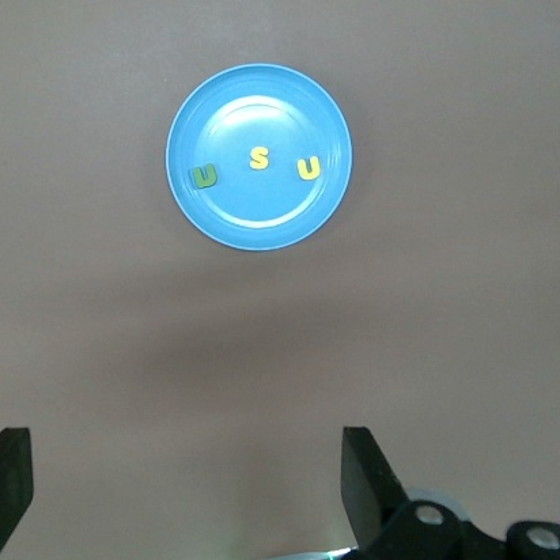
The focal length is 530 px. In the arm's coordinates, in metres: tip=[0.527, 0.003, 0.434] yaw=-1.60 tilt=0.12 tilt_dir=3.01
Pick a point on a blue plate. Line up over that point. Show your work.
Blue plate: at (258, 146)
Spot straight below the gripper: (217, 215)
Gap right in the picture ≈ 0.048 m
Gap up in the picture ≈ 0.074 m
Picture right, in the arm's axes = (cos(yaw), sin(yaw)) = (cos(-1.60), sin(-1.60)) = (-0.029, -1.000)
Picture up, in the arm's axes = (-sin(yaw), cos(yaw)) = (1.000, -0.029)
Move = gap right × picture right + gap up × picture up = 0.048 × (-0.029, -1.000) + 0.074 × (1.000, -0.029) = (0.073, -0.050) m
Goal = tip + move = (0.527, 0.003) + (0.073, -0.050) = (0.600, -0.047) m
Length of the move = √(0.073² + (-0.050)²) = 0.088 m
Lined up already (within 0.02 m)? 0.088 ≥ 0.02, so no
